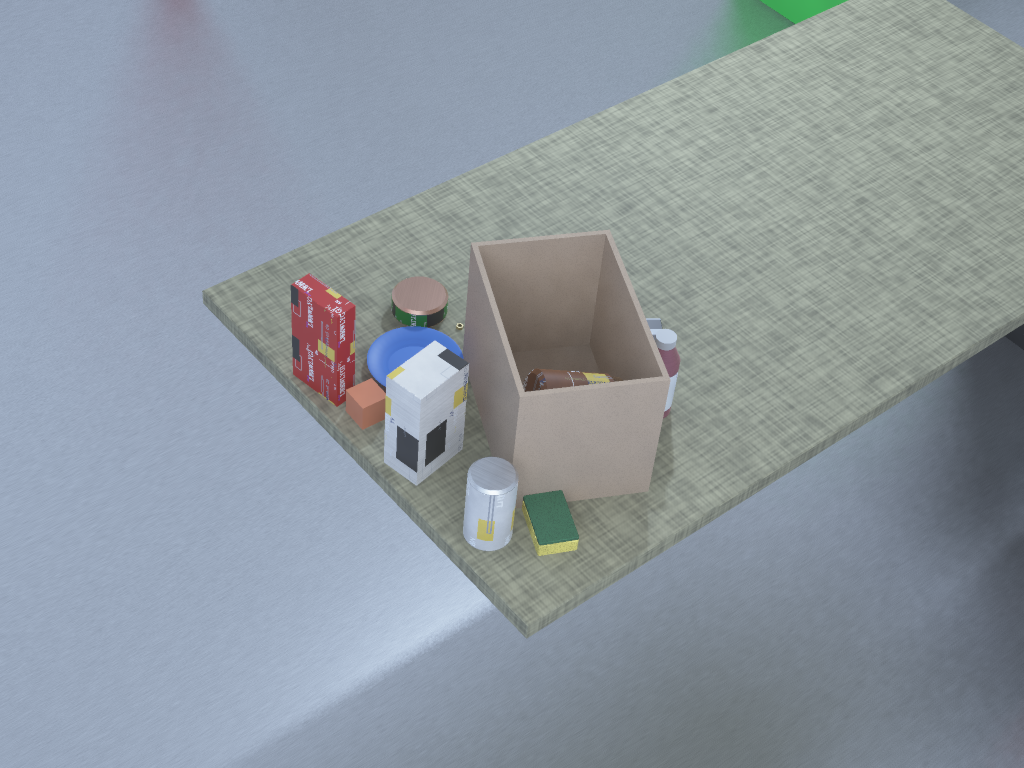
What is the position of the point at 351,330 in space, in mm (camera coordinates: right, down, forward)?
(-221, -74, 2329)

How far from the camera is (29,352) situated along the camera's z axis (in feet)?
12.269

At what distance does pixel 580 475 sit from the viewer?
2.283m

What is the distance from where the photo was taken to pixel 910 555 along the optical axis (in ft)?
11.538

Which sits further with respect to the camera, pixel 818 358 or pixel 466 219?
pixel 466 219

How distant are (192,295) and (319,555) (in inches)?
32.36

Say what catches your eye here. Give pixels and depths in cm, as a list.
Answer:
- can (419,302): 252.3 cm

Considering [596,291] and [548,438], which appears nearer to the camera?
[548,438]

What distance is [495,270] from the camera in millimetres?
2381

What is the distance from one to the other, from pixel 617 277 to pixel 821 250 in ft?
1.727

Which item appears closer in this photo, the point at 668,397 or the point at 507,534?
the point at 507,534

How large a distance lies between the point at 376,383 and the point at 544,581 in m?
0.388

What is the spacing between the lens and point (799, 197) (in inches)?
111.08

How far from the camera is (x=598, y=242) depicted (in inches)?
94.00

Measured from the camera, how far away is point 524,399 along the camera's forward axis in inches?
84.57

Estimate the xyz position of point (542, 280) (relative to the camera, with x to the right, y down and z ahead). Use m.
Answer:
(0.043, -0.148, 2.416)

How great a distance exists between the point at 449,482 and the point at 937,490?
1.664 metres

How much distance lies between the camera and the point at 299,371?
2430 millimetres
